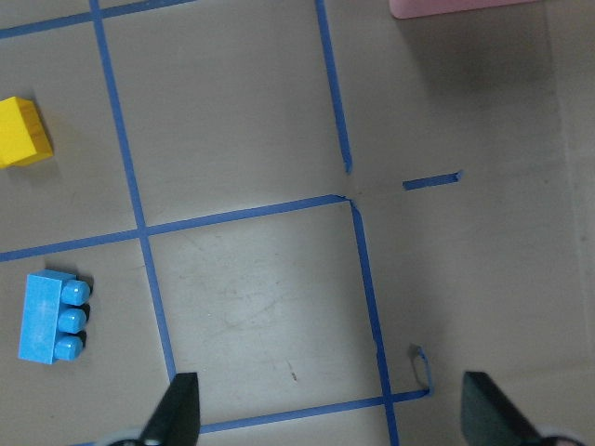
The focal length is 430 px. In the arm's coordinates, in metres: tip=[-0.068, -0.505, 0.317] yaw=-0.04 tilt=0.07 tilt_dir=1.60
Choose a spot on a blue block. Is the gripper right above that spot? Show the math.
Blue block: at (54, 295)
Going straight down, the gripper lands at: (315, 263)
Offset right in the picture ≈ -0.280 m
Offset up in the picture ≈ -0.023 m
Picture right, in the arm's axes = (cos(yaw), sin(yaw)) = (cos(-0.04), sin(-0.04)) = (0.999, -0.040)
Picture up, in the arm's axes = (-sin(yaw), cos(yaw)) = (0.040, 0.999)
Move = offset right * picture right + offset up * picture up = -0.280 * (0.999, -0.040) + (-0.023) * (0.040, 0.999) = (-0.281, -0.012) m
Target = tip + move = (-0.068, -0.505) + (-0.281, -0.012) = (-0.349, -0.517) m
Length of the move = sqrt((-0.281)^2 + (-0.012)^2) = 0.281 m
Lined up (within 0.02 m)? 0.281 >= 0.02, so no
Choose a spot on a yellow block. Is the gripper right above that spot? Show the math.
Yellow block: at (23, 139)
Going straight down, the gripper lands at: (315, 263)
Offset right in the picture ≈ -0.301 m
Offset up in the picture ≈ 0.141 m
Picture right, in the arm's axes = (cos(yaw), sin(yaw)) = (cos(-0.04), sin(-0.04)) = (0.999, -0.040)
Picture up, in the arm's axes = (-sin(yaw), cos(yaw)) = (0.040, 0.999)
Move = offset right * picture right + offset up * picture up = -0.301 * (0.999, -0.040) + 0.141 * (0.040, 0.999) = (-0.295, 0.153) m
Target = tip + move = (-0.068, -0.505) + (-0.295, 0.153) = (-0.363, -0.352) m
Length of the move = sqrt((-0.295)^2 + 0.153^2) = 0.332 m
Lined up (within 0.02 m)? 0.332 >= 0.02, so no
